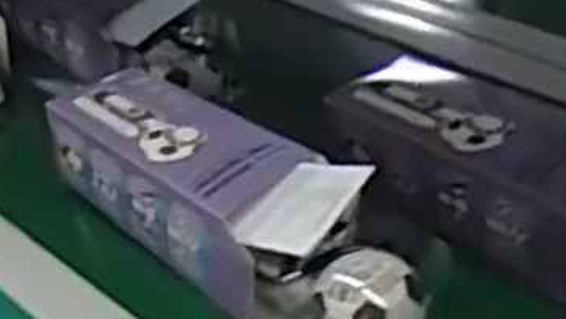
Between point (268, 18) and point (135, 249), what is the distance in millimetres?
356

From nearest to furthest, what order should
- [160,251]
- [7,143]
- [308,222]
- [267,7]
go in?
[308,222]
[160,251]
[7,143]
[267,7]

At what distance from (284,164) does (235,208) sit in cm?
4.9

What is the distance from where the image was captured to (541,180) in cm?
62.6

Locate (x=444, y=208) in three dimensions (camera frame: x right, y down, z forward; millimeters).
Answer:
(101, 31, 672)

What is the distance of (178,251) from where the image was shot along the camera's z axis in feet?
2.259

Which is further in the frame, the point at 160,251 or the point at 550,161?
the point at 160,251

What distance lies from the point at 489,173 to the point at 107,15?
1.239ft

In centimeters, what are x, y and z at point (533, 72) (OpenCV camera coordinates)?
(21.0, -7.3, 90.5)

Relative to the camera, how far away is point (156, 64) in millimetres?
820

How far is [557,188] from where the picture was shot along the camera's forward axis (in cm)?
62.2

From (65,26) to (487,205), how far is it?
439 mm

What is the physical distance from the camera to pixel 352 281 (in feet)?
1.945

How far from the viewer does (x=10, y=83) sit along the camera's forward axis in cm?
98.8

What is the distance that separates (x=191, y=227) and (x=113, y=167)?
0.284 ft

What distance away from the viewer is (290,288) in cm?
61.5

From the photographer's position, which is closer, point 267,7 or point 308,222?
point 308,222

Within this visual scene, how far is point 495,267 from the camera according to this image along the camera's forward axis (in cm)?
66.5

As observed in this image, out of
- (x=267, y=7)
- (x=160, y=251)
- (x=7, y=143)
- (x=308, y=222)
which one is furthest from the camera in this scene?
(x=267, y=7)

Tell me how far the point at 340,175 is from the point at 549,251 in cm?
13.2

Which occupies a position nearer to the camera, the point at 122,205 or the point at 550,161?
the point at 550,161

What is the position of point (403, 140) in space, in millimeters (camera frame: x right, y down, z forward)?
(77, -12, 693)

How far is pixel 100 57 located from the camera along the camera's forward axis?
900 mm
